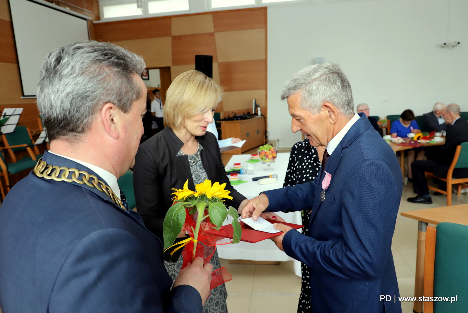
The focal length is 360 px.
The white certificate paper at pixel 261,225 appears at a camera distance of 1.746 meters.
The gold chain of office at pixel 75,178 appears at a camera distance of 0.950 meters.
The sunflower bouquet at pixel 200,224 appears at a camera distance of 1.287 meters.
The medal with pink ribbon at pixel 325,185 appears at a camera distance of 1.512 meters.
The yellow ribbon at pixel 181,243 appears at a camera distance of 1.326 meters.
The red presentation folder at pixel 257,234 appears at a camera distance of 1.609 meters.
